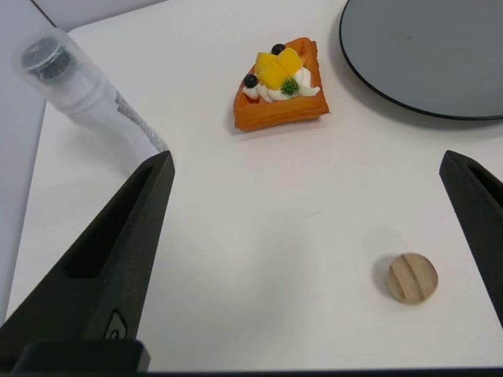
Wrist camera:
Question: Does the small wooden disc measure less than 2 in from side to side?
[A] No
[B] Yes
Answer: [B] Yes

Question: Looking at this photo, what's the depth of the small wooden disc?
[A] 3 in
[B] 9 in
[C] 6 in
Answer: [B] 9 in

